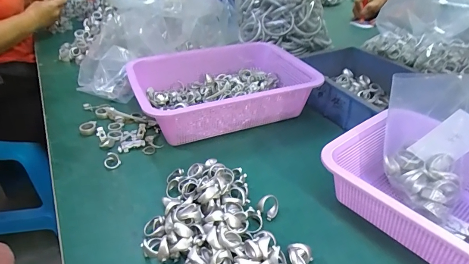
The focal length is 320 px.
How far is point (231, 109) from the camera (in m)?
0.542
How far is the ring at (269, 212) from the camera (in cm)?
39.6
